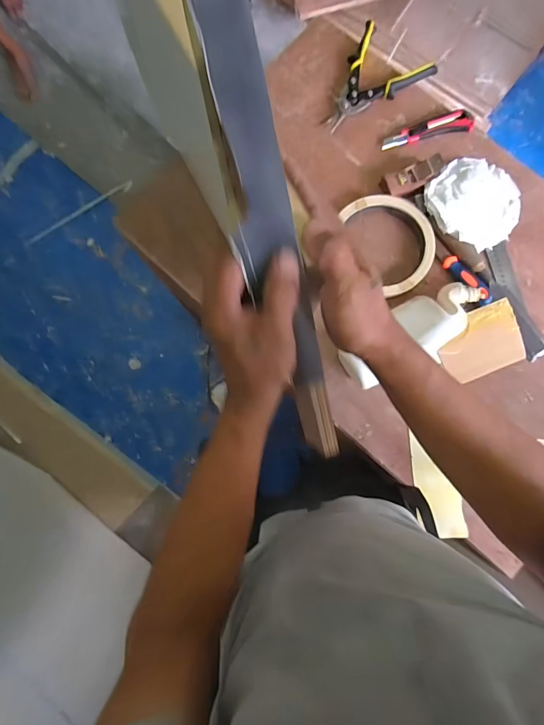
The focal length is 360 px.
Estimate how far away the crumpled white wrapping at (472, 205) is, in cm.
64.2
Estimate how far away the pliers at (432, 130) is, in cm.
67.7
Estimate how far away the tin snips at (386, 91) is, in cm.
68.4
